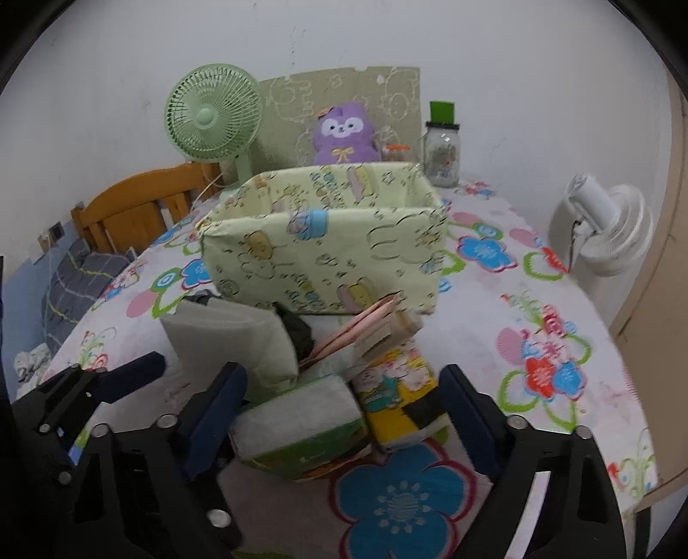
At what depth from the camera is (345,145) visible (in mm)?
483

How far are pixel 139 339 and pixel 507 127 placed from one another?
0.84 m

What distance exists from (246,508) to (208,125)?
0.55 m

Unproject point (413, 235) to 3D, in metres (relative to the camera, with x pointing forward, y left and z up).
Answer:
(0.176, -0.050, 0.041)

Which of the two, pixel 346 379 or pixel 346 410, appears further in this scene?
pixel 346 379

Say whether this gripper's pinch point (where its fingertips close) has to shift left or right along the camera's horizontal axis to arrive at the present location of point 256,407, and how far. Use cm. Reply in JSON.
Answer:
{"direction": "left", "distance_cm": 3.7}

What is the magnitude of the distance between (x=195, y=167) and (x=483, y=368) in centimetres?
80.2

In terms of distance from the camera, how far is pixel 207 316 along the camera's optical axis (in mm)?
116

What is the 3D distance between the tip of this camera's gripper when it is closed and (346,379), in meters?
0.02

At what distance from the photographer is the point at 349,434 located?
0.329ft

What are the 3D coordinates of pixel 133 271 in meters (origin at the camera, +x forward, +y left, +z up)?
(0.346, 0.352, 0.039)

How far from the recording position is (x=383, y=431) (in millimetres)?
128

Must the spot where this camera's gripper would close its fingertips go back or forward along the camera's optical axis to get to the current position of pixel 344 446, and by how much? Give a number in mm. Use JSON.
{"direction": "back", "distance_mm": 22}

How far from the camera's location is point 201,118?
359 millimetres

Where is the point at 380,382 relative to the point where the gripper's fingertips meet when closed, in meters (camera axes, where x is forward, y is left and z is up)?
(0.023, -0.022, -0.016)

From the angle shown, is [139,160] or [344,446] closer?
[344,446]

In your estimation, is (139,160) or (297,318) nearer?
(297,318)

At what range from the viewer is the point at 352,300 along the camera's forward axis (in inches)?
8.63

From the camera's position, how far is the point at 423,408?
0.14 m

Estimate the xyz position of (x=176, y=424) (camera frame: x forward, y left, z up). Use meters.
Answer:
(0.063, 0.051, -0.040)

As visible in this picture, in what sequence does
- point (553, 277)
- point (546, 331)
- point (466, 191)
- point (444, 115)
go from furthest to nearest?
point (466, 191), point (444, 115), point (553, 277), point (546, 331)

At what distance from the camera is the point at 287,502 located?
117 millimetres

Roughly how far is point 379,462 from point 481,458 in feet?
0.29

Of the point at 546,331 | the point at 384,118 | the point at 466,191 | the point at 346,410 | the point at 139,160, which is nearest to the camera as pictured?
the point at 346,410

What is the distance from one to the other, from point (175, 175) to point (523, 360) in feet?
2.96

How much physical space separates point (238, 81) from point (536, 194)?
2.584 feet

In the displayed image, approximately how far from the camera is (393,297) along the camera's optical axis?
202 mm
